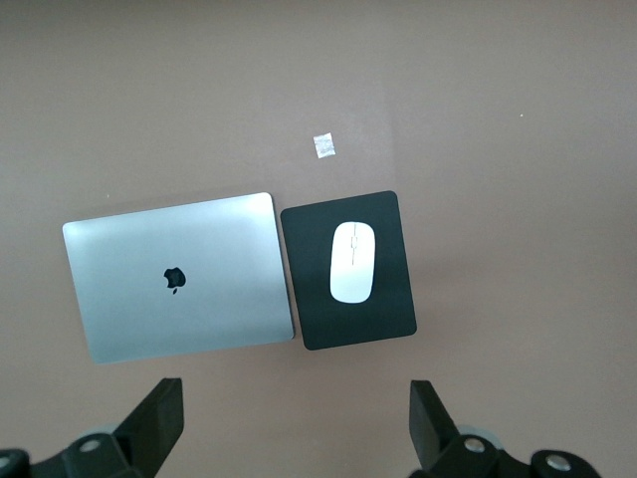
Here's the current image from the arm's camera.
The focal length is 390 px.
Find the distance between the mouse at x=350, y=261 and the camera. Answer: approx. 0.537m
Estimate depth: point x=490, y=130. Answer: approx. 0.510m
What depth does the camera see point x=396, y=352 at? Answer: approx. 0.556m
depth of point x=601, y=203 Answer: approx. 0.515m
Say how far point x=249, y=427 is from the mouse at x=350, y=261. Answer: approx. 0.298m
